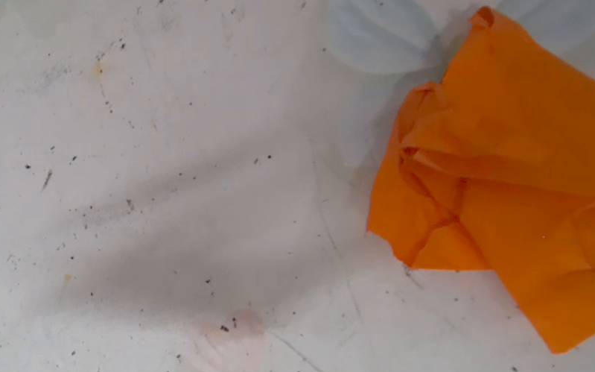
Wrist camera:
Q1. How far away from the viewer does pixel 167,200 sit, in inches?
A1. It's about 9.3 in away.

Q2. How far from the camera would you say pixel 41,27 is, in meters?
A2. Pixel 41,27 sits about 0.261 m away.

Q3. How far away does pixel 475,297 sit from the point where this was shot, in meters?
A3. Estimated at 0.224 m.

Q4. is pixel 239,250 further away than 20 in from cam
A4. No.

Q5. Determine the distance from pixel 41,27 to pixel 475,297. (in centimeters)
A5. Around 24.0 cm.

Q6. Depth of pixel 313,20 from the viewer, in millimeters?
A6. It's 253 mm away.

